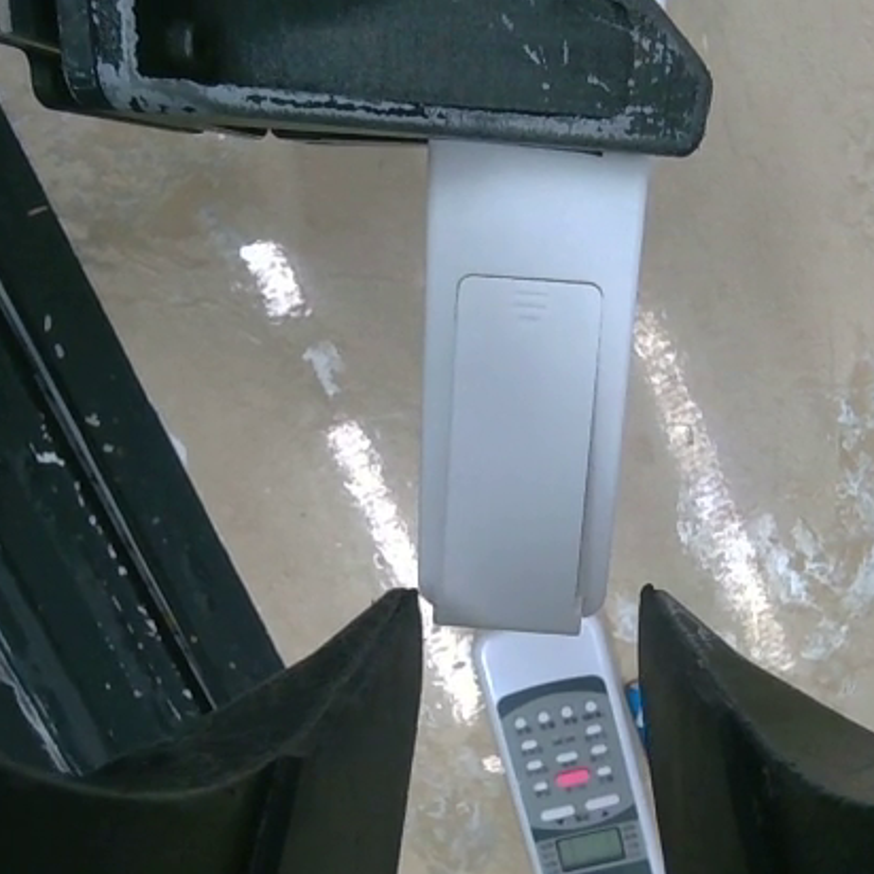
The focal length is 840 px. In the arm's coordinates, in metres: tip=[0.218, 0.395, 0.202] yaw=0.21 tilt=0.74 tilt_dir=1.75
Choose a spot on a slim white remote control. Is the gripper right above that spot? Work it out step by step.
Slim white remote control: at (554, 701)
Where the gripper would land: (528, 603)
Offset right in the picture ≈ 0.013 m
Offset up in the picture ≈ -0.086 m
Picture right, in the arm's axes = (cos(yaw), sin(yaw)) = (cos(0.21), sin(0.21)) = (0.978, 0.208)
Picture up, in the arm's axes = (-sin(yaw), cos(yaw)) = (-0.208, 0.978)
Move = offset right × picture right + offset up × picture up = 0.013 × (0.978, 0.208) + (-0.086) × (-0.208, 0.978) = (0.031, -0.081) m
New position = tip + move = (0.218, 0.395) + (0.031, -0.081) = (0.249, 0.314) m
Distance to move = √(0.031² + (-0.081)²) = 0.087 m
Lined up (within 0.02 m)? 0.087 ≥ 0.02, so no
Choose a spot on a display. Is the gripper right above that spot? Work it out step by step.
Display: at (578, 851)
Where the gripper would land: (528, 603)
Offset right in the picture ≈ 0.025 m
Offset up in the picture ≈ -0.153 m
Picture right, in the arm's axes = (cos(yaw), sin(yaw)) = (cos(0.21), sin(0.21)) = (0.978, 0.208)
Picture up, in the arm's axes = (-sin(yaw), cos(yaw)) = (-0.208, 0.978)
Move = offset right × picture right + offset up × picture up = 0.025 × (0.978, 0.208) + (-0.153) × (-0.208, 0.978) = (0.056, -0.144) m
New position = tip + move = (0.218, 0.395) + (0.056, -0.144) = (0.274, 0.251) m
Distance to move = √(0.056² + (-0.144)²) = 0.155 m
Lined up (within 0.02 m)? 0.155 ≥ 0.02, so no
